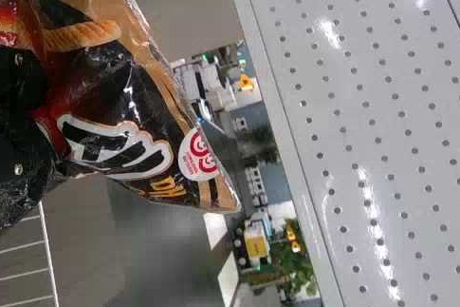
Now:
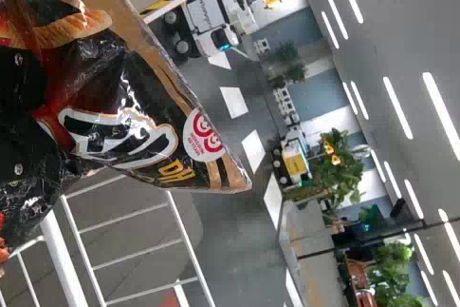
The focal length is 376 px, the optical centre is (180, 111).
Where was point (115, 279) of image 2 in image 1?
[23, 304]
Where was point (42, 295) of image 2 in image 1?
out of view
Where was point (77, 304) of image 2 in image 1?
out of view
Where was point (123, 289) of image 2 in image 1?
out of view
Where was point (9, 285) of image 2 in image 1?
out of view
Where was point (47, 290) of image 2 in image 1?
out of view
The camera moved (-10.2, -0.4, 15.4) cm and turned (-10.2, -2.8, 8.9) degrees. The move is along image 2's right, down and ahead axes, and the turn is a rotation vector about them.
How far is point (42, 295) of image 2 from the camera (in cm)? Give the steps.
In image 1: out of view, so can't triangulate
Estimated depth ≈ 46.2 cm
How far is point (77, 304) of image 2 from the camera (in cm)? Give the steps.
In image 1: out of view, so can't triangulate
Estimated depth ≈ 26.6 cm
